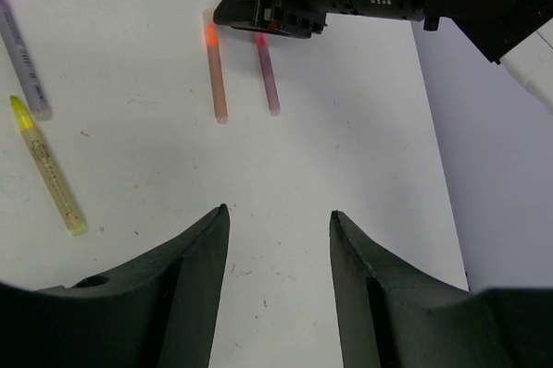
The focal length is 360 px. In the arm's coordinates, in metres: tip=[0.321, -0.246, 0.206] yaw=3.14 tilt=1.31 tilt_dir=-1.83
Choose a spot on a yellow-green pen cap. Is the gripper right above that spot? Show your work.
Yellow-green pen cap: at (22, 116)
Spot straight below the gripper: (119, 250)
Error right in the picture: about -0.082 m
Error up in the picture: about 0.085 m
Picture right, in the arm's axes = (cos(yaw), sin(yaw)) = (cos(3.14), sin(3.14)) = (-1.000, 0.002)
Picture up, in the arm's axes = (-sin(yaw), cos(yaw)) = (-0.002, -1.000)
Move = error right * picture right + error up * picture up = -0.082 * (-1.000, 0.002) + 0.085 * (-0.002, -1.000) = (0.082, -0.085) m
New position = tip + move = (0.321, -0.246) + (0.082, -0.085) = (0.403, -0.331) m
Length of the move = sqrt(0.082^2 + (-0.085)^2) = 0.118 m
Lined up (within 0.02 m)? 0.118 >= 0.02, so no
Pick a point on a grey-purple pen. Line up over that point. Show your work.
Grey-purple pen: at (261, 42)
Spot straight below the gripper: (119, 250)
Error right in the picture: about 0.114 m
Error up in the picture: about 0.248 m
Picture right, in the arm's axes = (cos(yaw), sin(yaw)) = (cos(3.14), sin(3.14)) = (-1.000, 0.002)
Picture up, in the arm's axes = (-sin(yaw), cos(yaw)) = (-0.002, -1.000)
Move = error right * picture right + error up * picture up = 0.114 * (-1.000, 0.002) + 0.248 * (-0.002, -1.000) = (-0.114, -0.248) m
New position = tip + move = (0.321, -0.246) + (-0.114, -0.248) = (0.207, -0.494) m
Length of the move = sqrt((-0.114)^2 + (-0.248)^2) = 0.273 m
Lined up to begin with (within 0.02 m)? 0.273 >= 0.02, so no
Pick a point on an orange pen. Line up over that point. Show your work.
Orange pen: at (212, 42)
Spot straight below the gripper: (119, 250)
Error right in the picture: about 0.053 m
Error up in the picture: about 0.217 m
Picture right, in the arm's axes = (cos(yaw), sin(yaw)) = (cos(3.14), sin(3.14)) = (-1.000, 0.002)
Picture up, in the arm's axes = (-sin(yaw), cos(yaw)) = (-0.002, -1.000)
Move = error right * picture right + error up * picture up = 0.053 * (-1.000, 0.002) + 0.217 * (-0.002, -1.000) = (-0.053, -0.217) m
New position = tip + move = (0.321, -0.246) + (-0.053, -0.217) = (0.268, -0.463) m
Length of the move = sqrt((-0.053)^2 + (-0.217)^2) = 0.223 m
Lined up to begin with (within 0.02 m)? 0.223 >= 0.02, so no
